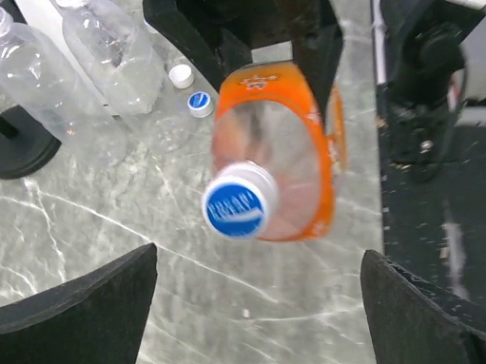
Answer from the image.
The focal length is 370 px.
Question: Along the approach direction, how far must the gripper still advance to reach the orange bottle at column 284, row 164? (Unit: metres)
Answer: roughly 0.060m

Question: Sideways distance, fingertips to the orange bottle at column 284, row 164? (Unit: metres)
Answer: right: 0.011m

